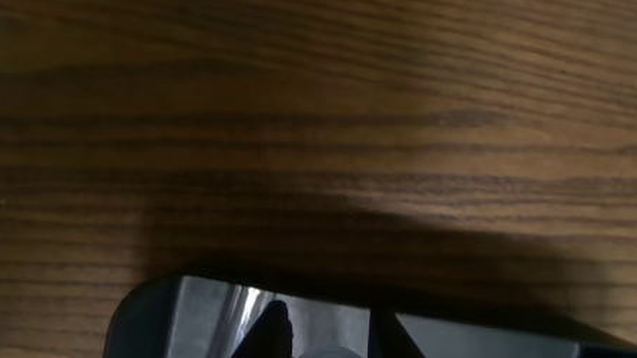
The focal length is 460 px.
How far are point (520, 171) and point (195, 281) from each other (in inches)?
5.24

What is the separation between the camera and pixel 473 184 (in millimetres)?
181

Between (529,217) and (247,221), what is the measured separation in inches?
4.41

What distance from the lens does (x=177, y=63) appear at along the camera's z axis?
0.168 metres

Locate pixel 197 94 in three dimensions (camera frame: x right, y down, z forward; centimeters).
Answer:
(-4.4, -3.1, 17.0)

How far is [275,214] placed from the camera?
0.579ft

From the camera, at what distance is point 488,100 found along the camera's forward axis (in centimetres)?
17.7

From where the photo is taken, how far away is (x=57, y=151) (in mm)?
169

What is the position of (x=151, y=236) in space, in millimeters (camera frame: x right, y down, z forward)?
(-62, 21, 176)

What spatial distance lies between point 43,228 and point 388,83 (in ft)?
0.457

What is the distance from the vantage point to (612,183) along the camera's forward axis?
0.185 meters

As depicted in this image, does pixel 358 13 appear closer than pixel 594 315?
Yes

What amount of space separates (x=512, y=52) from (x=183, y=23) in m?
0.125

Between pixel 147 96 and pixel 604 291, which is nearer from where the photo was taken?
pixel 147 96

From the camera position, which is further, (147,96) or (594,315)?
(594,315)

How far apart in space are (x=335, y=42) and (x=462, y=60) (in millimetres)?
50

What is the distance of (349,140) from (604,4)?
115mm

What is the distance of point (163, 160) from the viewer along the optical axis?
0.172 meters

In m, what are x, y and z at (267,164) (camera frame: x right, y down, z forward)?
(-0.019, -0.006, 0.174)

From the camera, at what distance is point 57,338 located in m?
0.179

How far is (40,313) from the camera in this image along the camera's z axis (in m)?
0.177
